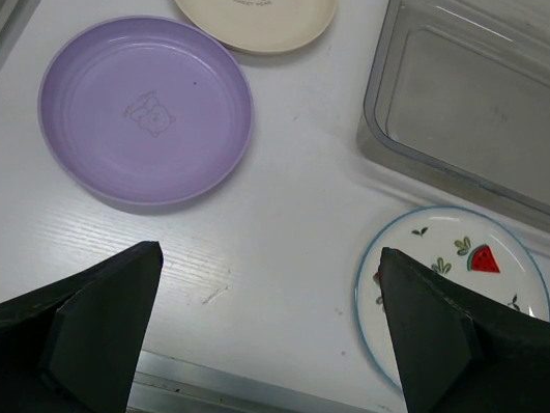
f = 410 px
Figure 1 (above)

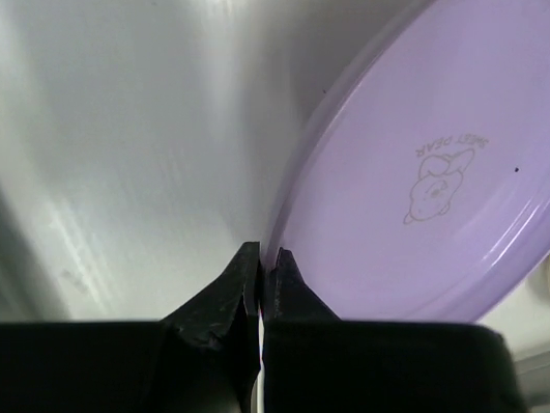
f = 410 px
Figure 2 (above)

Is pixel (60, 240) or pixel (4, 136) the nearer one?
pixel (4, 136)
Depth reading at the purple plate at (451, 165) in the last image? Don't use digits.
seventeen centimetres
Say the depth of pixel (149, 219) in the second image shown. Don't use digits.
twenty-one centimetres
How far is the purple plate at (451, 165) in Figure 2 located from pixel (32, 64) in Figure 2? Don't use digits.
eighteen centimetres
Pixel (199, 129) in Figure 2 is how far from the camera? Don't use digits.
nineteen centimetres
